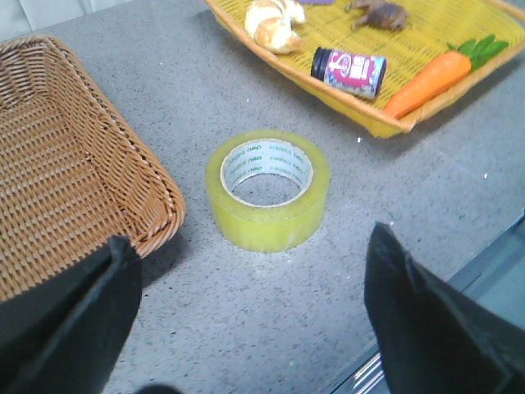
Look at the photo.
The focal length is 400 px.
The real-world distance between the carrot seen at x=447, y=69 and the brown basket seen at x=83, y=182 is approximately 40.4 centimetres.
The breadth of the tape is about 10.1 centimetres.
Looking through the camera, the tape is about 32.6 centimetres away.
